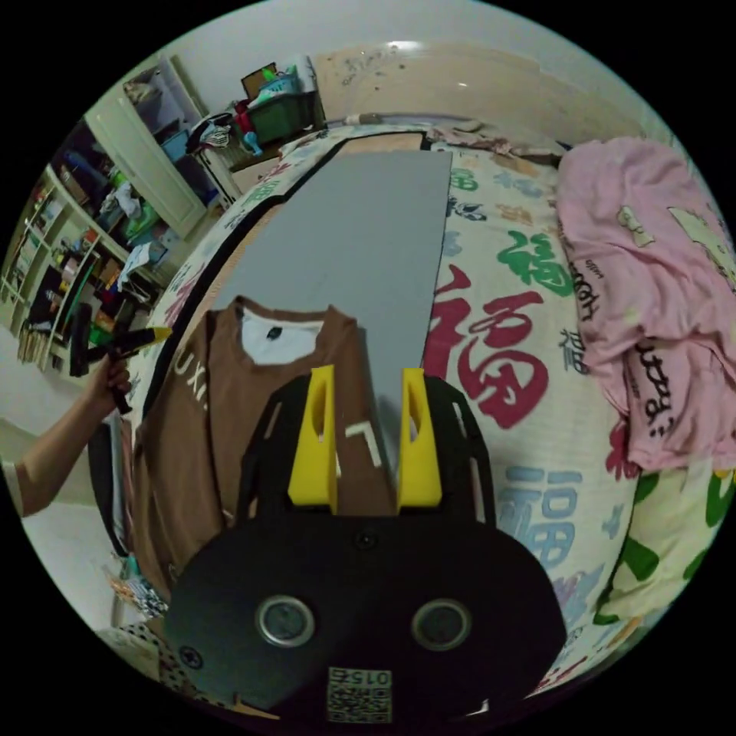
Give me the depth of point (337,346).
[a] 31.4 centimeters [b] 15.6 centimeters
a
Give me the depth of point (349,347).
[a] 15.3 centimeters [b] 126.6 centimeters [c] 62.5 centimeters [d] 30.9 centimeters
d
